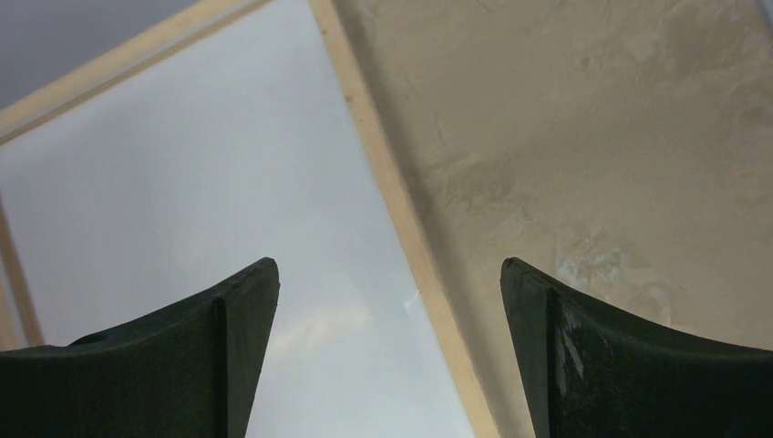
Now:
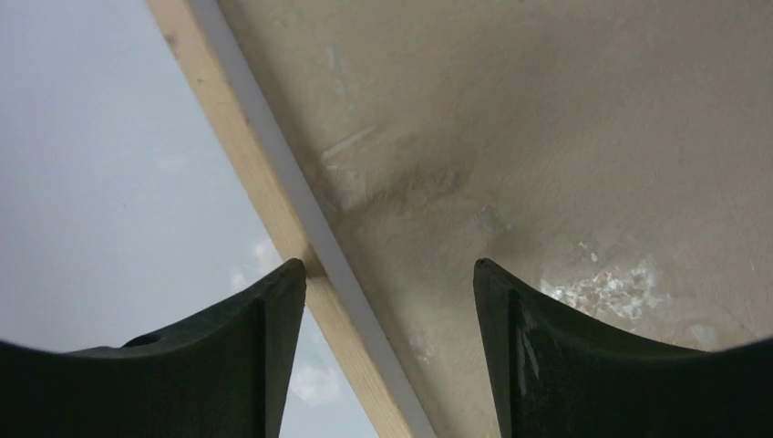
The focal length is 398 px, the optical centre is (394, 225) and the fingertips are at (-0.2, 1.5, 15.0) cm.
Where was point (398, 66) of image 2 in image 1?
[472, 124]
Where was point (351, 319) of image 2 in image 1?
[435, 273]
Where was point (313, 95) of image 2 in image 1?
[419, 137]
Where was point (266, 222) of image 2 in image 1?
[389, 209]
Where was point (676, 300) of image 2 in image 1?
[640, 269]
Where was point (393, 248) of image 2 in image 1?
[461, 232]
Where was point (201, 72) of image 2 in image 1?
[363, 116]
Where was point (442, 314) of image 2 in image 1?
[490, 279]
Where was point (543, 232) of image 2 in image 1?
[556, 224]
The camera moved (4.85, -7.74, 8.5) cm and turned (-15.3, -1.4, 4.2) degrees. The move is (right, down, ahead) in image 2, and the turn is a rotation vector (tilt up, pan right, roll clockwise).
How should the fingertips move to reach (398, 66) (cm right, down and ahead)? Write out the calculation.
In image 1: (472, 124)
Lens distortion: small
Corrected for the turn = (472, 124) rotated by (15.3, 1.4, -4.2) degrees = (479, -8)
Disparity in x = 479 - 398 = 81 px
Pixels from centre = 479 - 394 = 85 px
Depth = (focal length * move right - pixels from centre * move ahead) / disparity = (398 * 4.85 - 85 * 8.5) / 81 = (1930.3 - 722.5) / 81 = 1207.8 / 81 = 14.9 cm
Right of the camera = (x - centre x) * depth / focal length = (398 - 394) * 14.9 / 398 = 0.1 cm
Down from the camera = (y - centre y) * depth / focal length = (66 - 225) * 14.9 / 398 = -6.0 cm
From the fingertips = (right, down, depth) - fingertips = (0.1, -6.0, 14.9) - (-0.2, 1.5, 15.0) = (0.3, -7.5, -0.1) cm
If I closed now, would that point be between the fingertips? no
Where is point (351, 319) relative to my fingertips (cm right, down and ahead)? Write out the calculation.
In image 1: (435, 273)
Lens distortion: small
Corrected for the turn = (435, 273) rotated by (15.3, 1.4, -4.2) degrees = (445, 163)
Disparity in y = 163 - 319 = -156 px
Pixels from centre = 163 - 225 = -62 px
Depth = (focal length * move down - pixels from centre * move ahead) / disparity = (398 * (-7.74) - (-62) * 8.5) / (-156) = (-3080.52 - (-527)) / (-156) = -2553.52 / (-156) = 16.4 cm
Right of the camera = (x - centre x) * depth / focal length = (351 - 394) * 16.4 / 398 = -1.8 cm
Down from the camera = (y - centre y) * depth / focal length = (319 - 225) * 16.4 / 398 = 3.9 cm
From the fingertips = (right, down, depth) - fingertips = (-1.8, 3.9, 16.4) - (-0.2, 1.5, 15.0) = (-1.6, 2.4, 1.4) cm
If I closed now, would that point be between the fingertips? no
